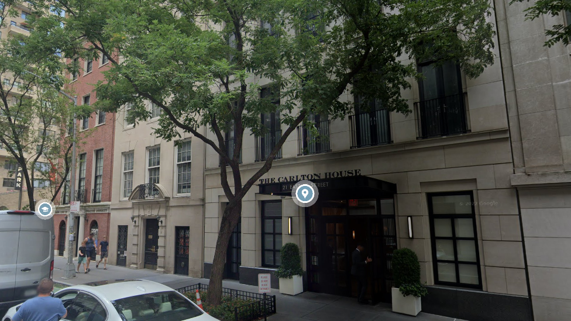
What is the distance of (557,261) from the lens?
8.41m

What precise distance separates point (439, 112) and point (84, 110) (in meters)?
12.5

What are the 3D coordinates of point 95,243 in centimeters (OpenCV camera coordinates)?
(-1104, 481, 2066)

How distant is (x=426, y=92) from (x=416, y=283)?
18.9ft

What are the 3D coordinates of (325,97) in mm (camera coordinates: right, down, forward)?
(1103, -1722, 9805)

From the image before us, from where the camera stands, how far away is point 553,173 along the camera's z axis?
27.6 ft

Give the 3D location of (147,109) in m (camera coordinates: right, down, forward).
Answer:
(-8.15, -3.01, 21.09)

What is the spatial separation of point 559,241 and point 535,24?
5532 millimetres

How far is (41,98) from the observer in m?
18.2

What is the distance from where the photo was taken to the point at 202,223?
16.7 metres

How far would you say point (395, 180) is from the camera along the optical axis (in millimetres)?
11062

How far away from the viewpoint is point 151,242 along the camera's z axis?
19.5 meters

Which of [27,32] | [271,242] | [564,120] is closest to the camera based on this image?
[564,120]

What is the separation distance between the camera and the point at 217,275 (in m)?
10.0

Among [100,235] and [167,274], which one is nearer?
[167,274]

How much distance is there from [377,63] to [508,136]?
398cm

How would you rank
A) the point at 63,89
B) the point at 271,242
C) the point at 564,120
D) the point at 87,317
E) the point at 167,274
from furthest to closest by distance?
the point at 63,89
the point at 167,274
the point at 271,242
the point at 564,120
the point at 87,317

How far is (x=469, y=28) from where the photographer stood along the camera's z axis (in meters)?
9.70

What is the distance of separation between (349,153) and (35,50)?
34.0ft

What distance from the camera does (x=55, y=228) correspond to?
88.7 feet

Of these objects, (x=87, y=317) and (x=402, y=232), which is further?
(x=402, y=232)

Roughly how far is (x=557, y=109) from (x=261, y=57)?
7.91 m

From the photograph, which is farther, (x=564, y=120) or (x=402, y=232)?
(x=402, y=232)
